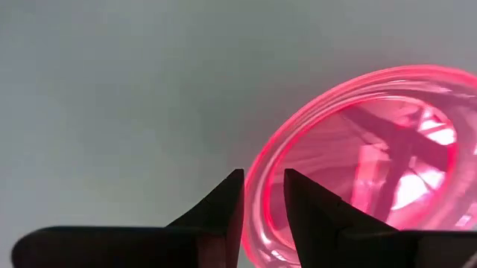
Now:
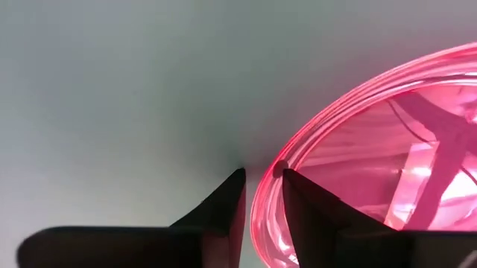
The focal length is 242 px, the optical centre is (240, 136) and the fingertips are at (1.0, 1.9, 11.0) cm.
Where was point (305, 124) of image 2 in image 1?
[277, 130]
